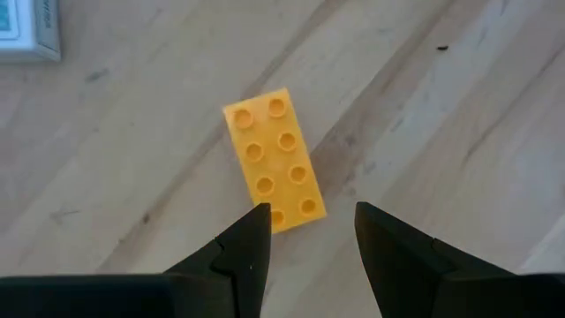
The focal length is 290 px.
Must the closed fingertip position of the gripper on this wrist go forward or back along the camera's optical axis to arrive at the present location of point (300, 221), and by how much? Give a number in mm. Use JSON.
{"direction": "forward", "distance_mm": 26}

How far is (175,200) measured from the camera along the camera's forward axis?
0.500 feet

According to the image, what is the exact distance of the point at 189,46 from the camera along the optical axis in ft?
0.483

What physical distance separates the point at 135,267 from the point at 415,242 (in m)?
0.145

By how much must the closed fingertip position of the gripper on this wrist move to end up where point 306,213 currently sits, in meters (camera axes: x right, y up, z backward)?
(0.000, -0.005, -0.026)

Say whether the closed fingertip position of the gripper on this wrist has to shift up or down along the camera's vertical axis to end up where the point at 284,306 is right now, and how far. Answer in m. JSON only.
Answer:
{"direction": "down", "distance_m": 0.062}

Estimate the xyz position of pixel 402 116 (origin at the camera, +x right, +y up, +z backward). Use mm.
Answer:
(65, 25, -157)

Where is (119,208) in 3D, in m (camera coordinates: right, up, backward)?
(-0.088, -0.025, -0.151)

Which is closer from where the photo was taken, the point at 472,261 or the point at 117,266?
the point at 472,261

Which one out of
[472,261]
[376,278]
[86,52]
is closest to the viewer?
[472,261]

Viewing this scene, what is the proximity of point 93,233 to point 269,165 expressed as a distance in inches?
4.08

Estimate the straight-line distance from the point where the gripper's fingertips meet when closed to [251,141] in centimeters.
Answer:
4.3

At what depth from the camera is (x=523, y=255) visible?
0.168m

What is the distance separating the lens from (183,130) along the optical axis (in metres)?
0.150

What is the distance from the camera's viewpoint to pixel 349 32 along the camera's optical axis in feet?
0.498

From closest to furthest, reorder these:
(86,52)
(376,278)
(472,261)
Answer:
(472,261) → (376,278) → (86,52)

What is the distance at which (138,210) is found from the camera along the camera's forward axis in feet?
0.497

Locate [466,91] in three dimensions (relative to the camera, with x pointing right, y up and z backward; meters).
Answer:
(0.102, 0.040, -0.158)

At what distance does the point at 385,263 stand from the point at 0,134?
0.189m

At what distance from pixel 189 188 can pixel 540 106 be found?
0.203 metres

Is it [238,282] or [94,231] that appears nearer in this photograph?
[238,282]

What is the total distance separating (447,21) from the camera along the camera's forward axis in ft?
0.508

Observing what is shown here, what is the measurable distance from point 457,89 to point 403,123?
3.6cm

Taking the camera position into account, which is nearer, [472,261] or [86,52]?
[472,261]

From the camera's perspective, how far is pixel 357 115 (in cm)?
15.5

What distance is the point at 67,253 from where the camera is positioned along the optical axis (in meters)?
0.151

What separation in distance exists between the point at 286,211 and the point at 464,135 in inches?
4.36
